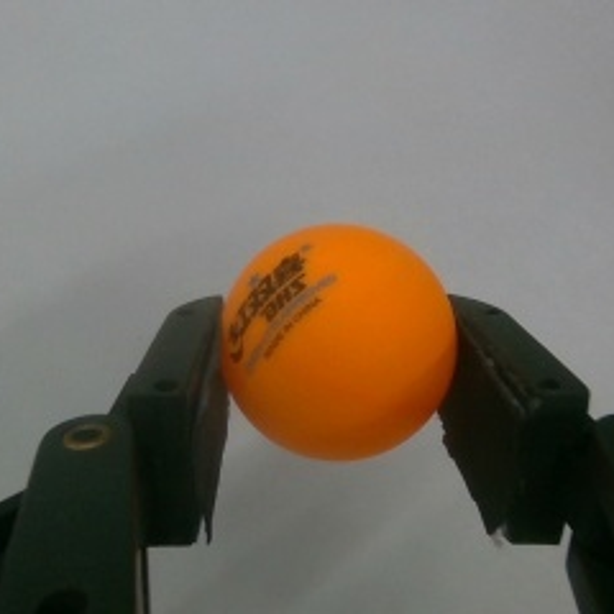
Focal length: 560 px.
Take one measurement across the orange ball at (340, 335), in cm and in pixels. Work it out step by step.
True span ≈ 3.4 cm
Opposite edges: (340, 226), (340, 459)
Apparent span = 459 - 226 = 233 px
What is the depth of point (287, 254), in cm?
8.1
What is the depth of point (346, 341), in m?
0.073
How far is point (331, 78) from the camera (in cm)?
24.4
